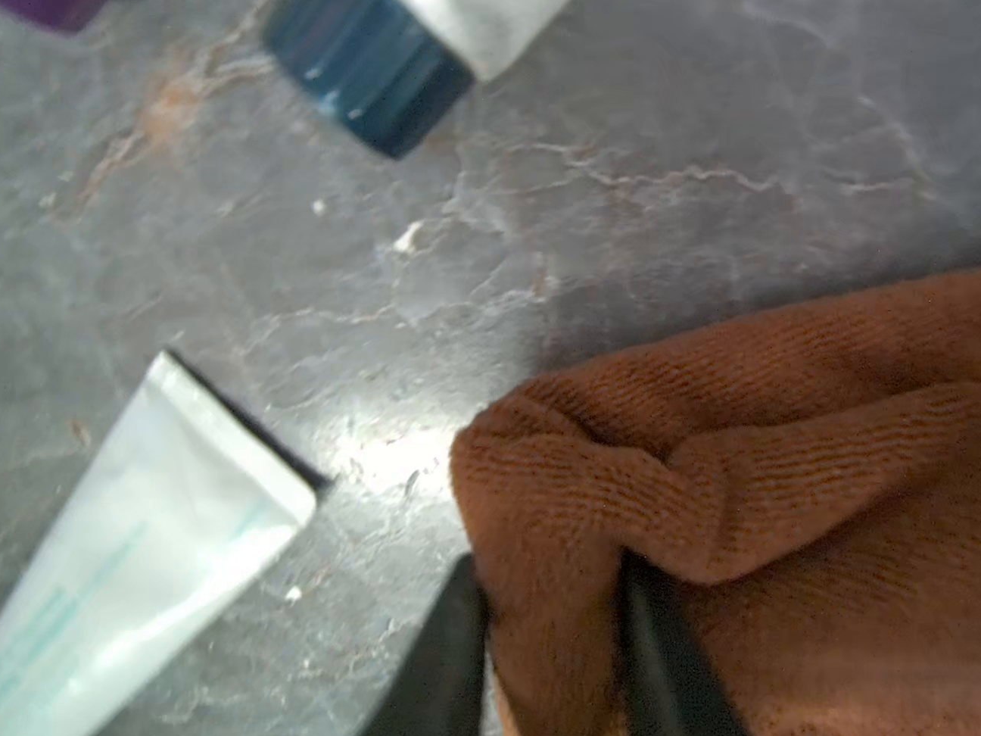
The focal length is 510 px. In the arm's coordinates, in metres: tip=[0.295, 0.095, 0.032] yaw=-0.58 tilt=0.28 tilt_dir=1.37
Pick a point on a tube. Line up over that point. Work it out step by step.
Tube: at (185, 512)
Where the gripper would land: (553, 601)
Offset right in the picture ≈ -0.098 m
Offset up in the picture ≈ -0.006 m, after correcting for the viewing angle (in raw pixels, the point is above the landing spot)
Picture right, in the arm's axes = (cos(yaw), sin(yaw)) = (cos(-0.58), sin(-0.58)) = (0.836, -0.548)
Picture up, in the arm's axes = (-sin(yaw), cos(yaw)) = (0.548, 0.836)
Move = offset right × picture right + offset up × picture up = -0.098 × (0.836, -0.548) + (-0.006) × (0.548, 0.836) = (-0.085, 0.049) m
Goal = tip + move = (0.295, 0.095) + (-0.085, 0.049) = (0.210, 0.144) m
Length of the move = √((-0.085)² + 0.049²) = 0.098 m
Lined up before moving (within 0.02 m)? 0.098 ≥ 0.02, so no
